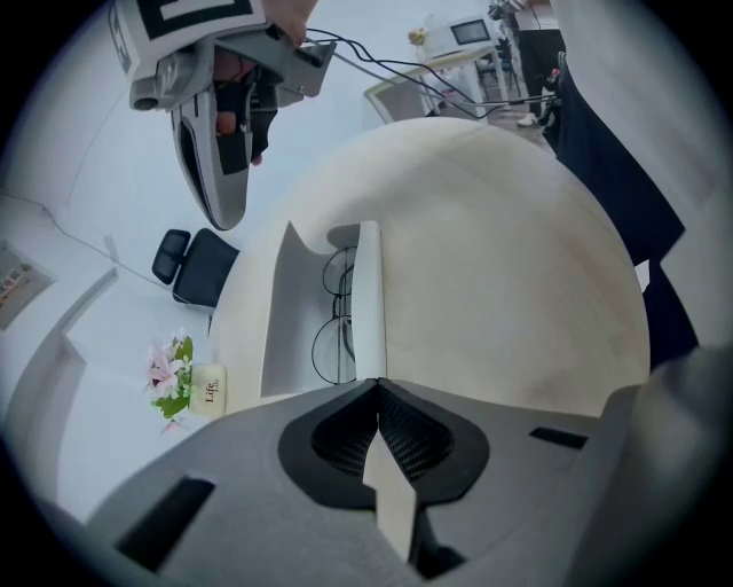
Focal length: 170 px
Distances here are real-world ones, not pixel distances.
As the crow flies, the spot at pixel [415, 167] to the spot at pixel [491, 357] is 0.22 metres.
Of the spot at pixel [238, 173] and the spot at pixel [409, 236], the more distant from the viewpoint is the spot at pixel [409, 236].
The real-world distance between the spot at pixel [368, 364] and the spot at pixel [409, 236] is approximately 0.11 metres.
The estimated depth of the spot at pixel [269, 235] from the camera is 0.41 metres.
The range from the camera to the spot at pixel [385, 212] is 0.18 metres.
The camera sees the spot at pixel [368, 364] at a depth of 0.12 metres.
